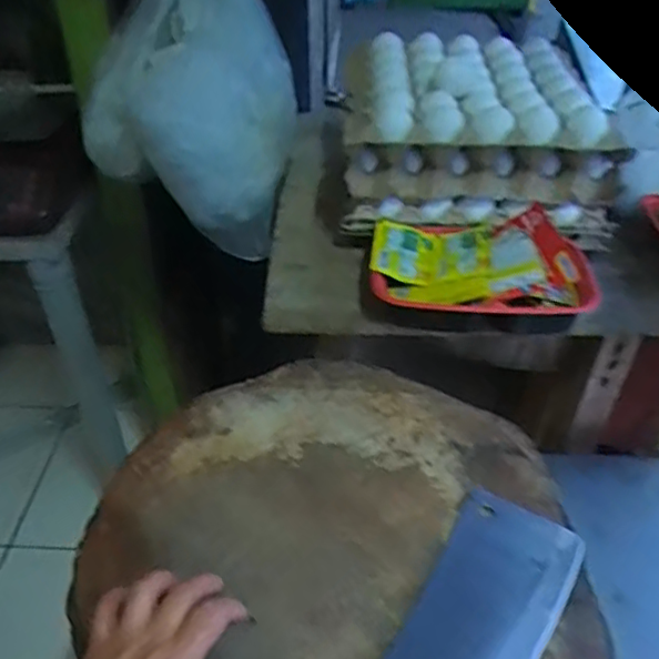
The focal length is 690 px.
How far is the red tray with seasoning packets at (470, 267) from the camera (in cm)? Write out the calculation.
Edge pixels: (369, 261), (587, 261)
Actual span ≈ 22.3 cm
Span in the image = 587 − 369 = 218 px
Depth = focal length × actual span ÷ span in the image = 690 × 22.3 ÷ 218 = 70.6 cm
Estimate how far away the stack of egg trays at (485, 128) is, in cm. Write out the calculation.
Edge pixels: (344, 149), (632, 149)
Actual span ≈ 34.2 cm
Span in the image = 632 − 344 = 288 px
Depth = focal length × actual span ÷ span in the image = 690 × 34.2 ÷ 288 = 81.9 cm
